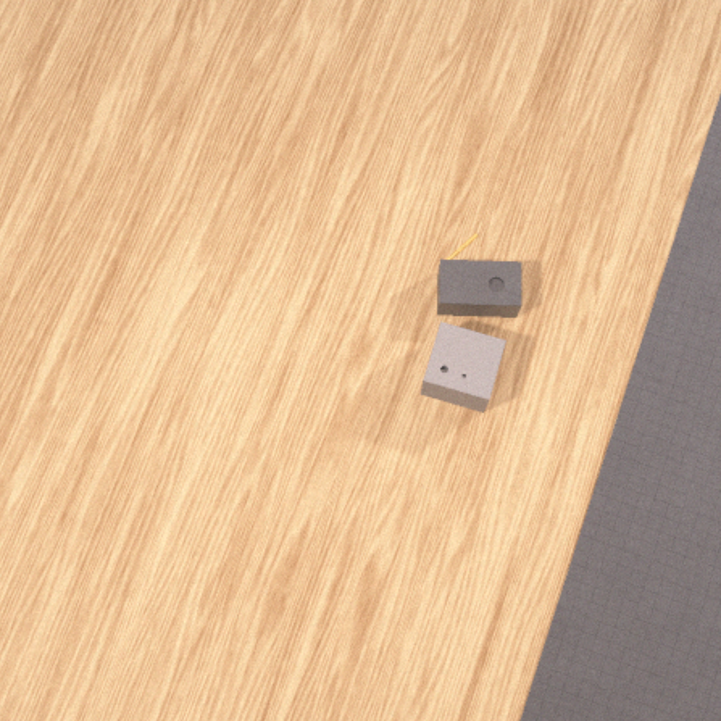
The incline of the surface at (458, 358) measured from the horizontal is 0 degrees.
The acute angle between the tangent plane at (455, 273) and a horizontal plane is 0 degrees.
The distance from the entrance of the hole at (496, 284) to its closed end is 0.006 m.
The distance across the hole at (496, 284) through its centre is 0.015 m.
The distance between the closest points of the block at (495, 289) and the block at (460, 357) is 0.023 m.
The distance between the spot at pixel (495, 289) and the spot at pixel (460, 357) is 0.084 m.
